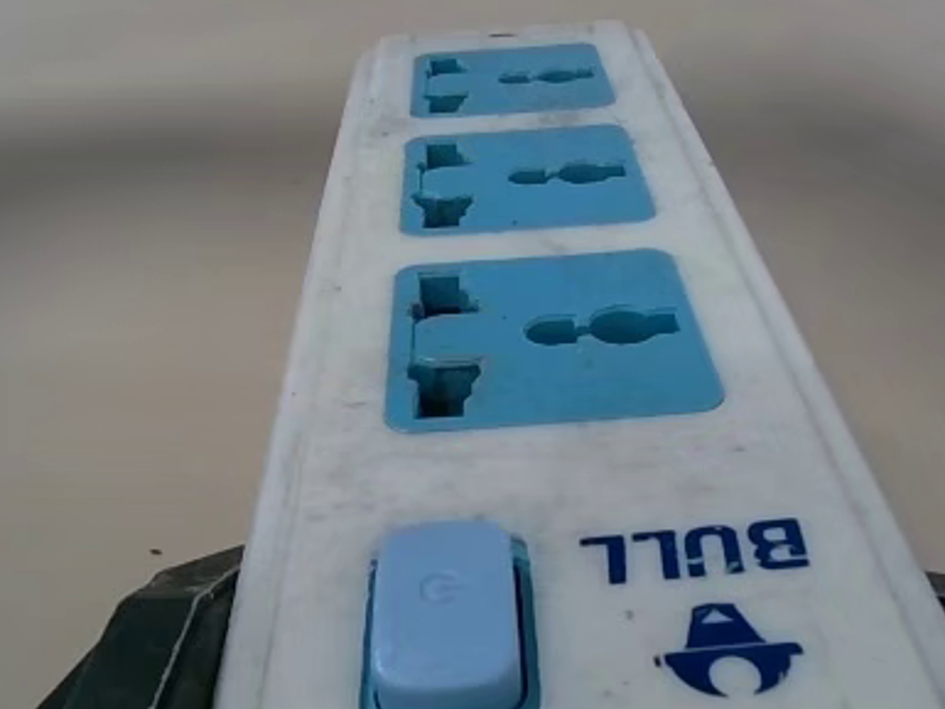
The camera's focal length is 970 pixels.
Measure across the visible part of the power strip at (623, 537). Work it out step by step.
True span ≈ 5.6 cm
Edge pixels: (269, 459), (935, 606)
Span in the image = √((935 - 269)² + (606 - 459)²) = 682 px
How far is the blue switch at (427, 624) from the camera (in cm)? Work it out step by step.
True span ≈ 1.0 cm
Edge pixels: (369, 624), (519, 624)
Span in the image = 519 - 369 = 150 px
Distance from the camera = focal length × true span / span in the image = 970 × 1.0 / 150 = 6.5 cm
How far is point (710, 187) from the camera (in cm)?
12.7
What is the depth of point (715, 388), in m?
0.09
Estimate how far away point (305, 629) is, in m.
0.07
